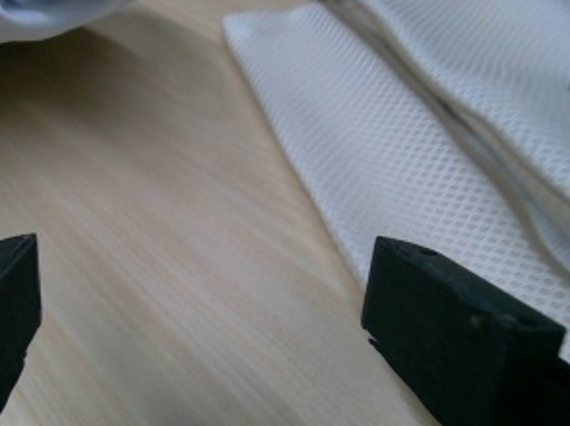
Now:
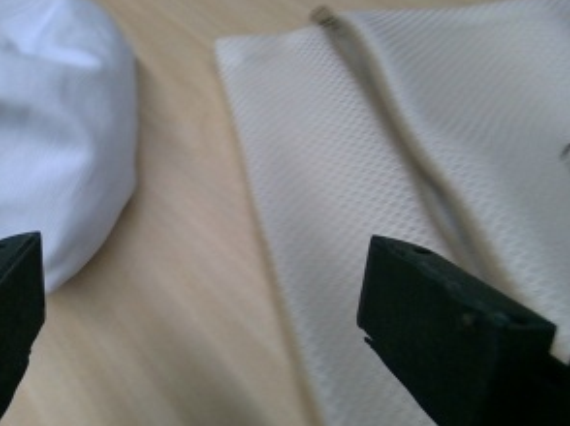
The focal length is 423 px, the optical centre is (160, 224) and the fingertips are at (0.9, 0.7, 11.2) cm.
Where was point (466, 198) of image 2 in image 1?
[496, 122]
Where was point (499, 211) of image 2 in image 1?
[534, 128]
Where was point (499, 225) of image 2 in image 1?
[536, 139]
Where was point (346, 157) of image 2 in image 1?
[368, 106]
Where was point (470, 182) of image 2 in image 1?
[497, 107]
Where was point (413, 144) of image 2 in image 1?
[434, 84]
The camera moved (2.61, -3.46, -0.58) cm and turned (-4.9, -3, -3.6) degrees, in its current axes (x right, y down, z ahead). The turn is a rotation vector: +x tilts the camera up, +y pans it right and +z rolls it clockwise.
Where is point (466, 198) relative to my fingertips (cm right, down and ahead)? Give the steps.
Match in image 1: (496, 122)
Lens distortion: small
With the camera's turn undone = (496, 122) rotated by (4.9, 3, 3.6) degrees = (550, 101)
Parallax in y = 101 - 198 = -97 px
Pixels from centre = 101 - 224 = -123 px
Depth = (focal length * move down - pixels from centre * move ahead) / parallax = (423 * (-3.46) - (-123) * (-0.58)) / (-97) = (-1463.58 - 71.34) / (-97) = -1534.92 / (-97) = 15.8 cm
Right of the camera ~ 11.6 cm
Down from the camera ~ -1.0 cm
From the fingertips = (right, down, depth) - fingertips = (11.6, -1.0, 15.8) - (0.9, 0.7, 11.2) = (10.7, -1.7, 4.6) cm
Between the fingers? no
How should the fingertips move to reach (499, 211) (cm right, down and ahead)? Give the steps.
Match in image 1: (534, 128)
Lens distortion: small
With the camera's turn undone = (534, 128) rotated by (4.9, 3, 3.6) degrees = (591, 110)
Parallax in y = 110 - 211 = -101 px
Pixels from centre = 110 - 224 = -114 px
Depth = (focal length * move down - pixels from centre * move ahead) / parallax = (423 * (-3.46) - (-114) * (-0.58)) / (-101) = (-1463.58 - 66.12) / (-101) = -1529.7 / (-101) = 15.1 cm
Right of the camera ~ 12.3 cm
Down from the camera ~ -0.4 cm
From the fingertips = (right, down, depth) - fingertips = (12.3, -0.4, 15.1) - (0.9, 0.7, 11.2) = (11.4, -1.1, 3.9) cm
Between the fingers? no
